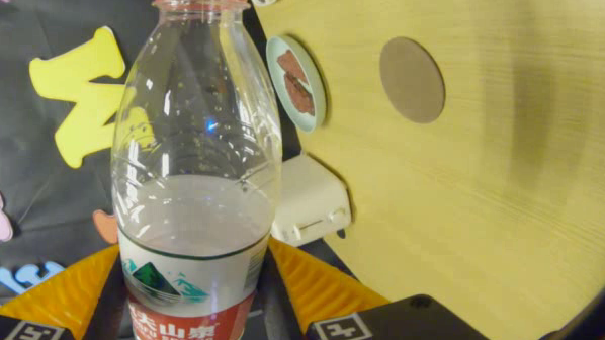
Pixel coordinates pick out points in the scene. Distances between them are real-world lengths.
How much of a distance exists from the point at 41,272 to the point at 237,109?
126.4cm

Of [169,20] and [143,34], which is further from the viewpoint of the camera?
[143,34]

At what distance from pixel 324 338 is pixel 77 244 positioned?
41.81 inches

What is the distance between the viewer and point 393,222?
584mm

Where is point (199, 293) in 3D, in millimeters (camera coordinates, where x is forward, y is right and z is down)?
(106, -32, 51)

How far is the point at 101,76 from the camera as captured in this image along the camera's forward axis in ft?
2.220

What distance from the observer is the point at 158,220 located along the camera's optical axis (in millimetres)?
93

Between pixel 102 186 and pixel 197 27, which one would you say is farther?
pixel 102 186

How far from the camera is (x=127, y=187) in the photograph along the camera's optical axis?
0.092 metres

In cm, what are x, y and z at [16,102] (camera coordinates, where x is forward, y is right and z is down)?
(65.0, -78.2, -19.1)

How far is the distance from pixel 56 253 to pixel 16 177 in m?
0.330

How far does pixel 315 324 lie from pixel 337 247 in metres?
0.937

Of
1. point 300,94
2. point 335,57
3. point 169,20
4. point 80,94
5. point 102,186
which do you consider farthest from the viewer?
point 102,186

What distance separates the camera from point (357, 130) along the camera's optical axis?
56.3cm

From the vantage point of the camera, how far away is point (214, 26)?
3.38 inches

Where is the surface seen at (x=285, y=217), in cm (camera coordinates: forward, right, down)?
(59.2, -2.6, 9.6)

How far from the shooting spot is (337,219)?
62.5cm

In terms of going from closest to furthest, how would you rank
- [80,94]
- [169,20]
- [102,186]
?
[169,20] < [80,94] < [102,186]

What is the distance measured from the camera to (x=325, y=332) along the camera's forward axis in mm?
83

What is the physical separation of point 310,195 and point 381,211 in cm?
14.6

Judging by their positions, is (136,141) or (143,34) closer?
(136,141)

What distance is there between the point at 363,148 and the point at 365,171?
0.194 feet

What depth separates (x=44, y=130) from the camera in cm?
70.2
